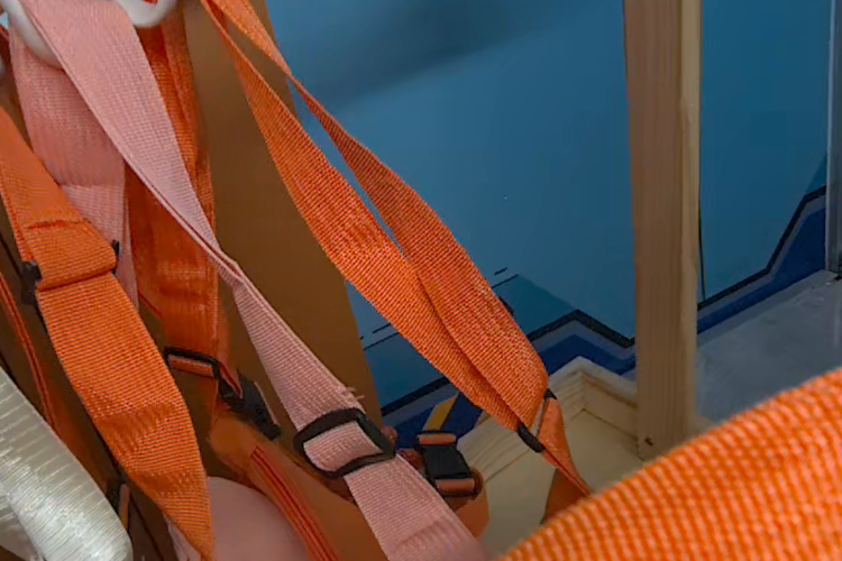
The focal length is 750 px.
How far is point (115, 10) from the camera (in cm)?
29.4
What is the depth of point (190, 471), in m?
0.32
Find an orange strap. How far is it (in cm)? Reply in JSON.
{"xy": [417, 276], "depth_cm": 33.5}
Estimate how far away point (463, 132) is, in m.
0.66
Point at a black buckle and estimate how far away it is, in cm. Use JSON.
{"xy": [312, 430], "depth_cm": 32.3}
